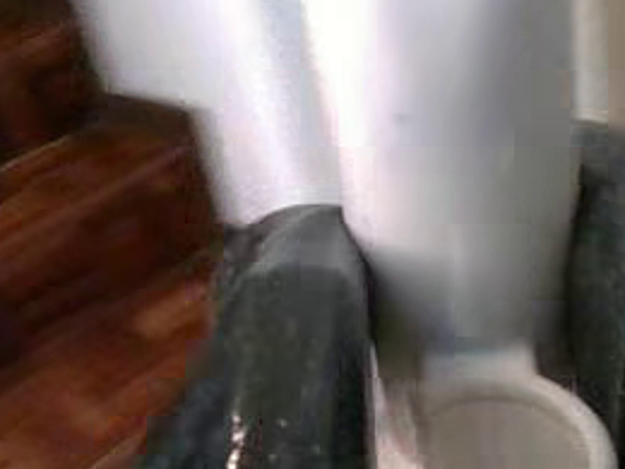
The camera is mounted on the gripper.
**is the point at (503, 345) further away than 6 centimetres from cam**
yes

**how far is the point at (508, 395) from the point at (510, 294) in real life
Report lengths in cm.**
0.9 centimetres

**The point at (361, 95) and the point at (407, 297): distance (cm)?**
1.8 centimetres

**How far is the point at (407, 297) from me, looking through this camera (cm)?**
8.2 centimetres

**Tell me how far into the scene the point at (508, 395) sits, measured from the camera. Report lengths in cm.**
7.6 centimetres

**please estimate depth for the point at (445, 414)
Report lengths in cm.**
7.9 centimetres

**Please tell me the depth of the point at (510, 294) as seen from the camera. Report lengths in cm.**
7.9 centimetres

